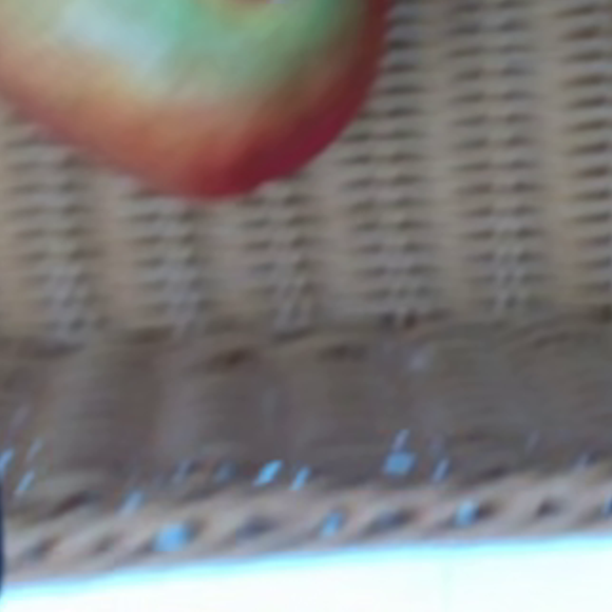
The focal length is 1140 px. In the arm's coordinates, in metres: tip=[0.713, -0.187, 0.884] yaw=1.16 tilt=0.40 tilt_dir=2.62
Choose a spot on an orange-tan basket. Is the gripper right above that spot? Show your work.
Orange-tan basket: at (512, 318)
Going straight down, the gripper lands at: (346, 304)
Gap right in the image: about 0.037 m
Gap up in the image: about -0.003 m
Image right, in the arm's axes = (cos(yaw), sin(yaw)) = (cos(1.16), sin(1.16)) = (0.399, 0.917)
Image up, in the arm's axes = (-sin(yaw), cos(yaw)) = (-0.917, 0.399)
Move = gap right * image right + gap up * image up = 0.037 * (0.399, 0.917) + (-0.003) * (-0.917, 0.399) = (0.018, 0.033) m
New position = tip + move = (0.713, -0.187) + (0.018, 0.033) = (0.731, -0.154) m
Length of the move = sqrt(0.018^2 + 0.033^2) = 0.038 m
Lined up (within 0.02 m)? 0.038 >= 0.02, so no
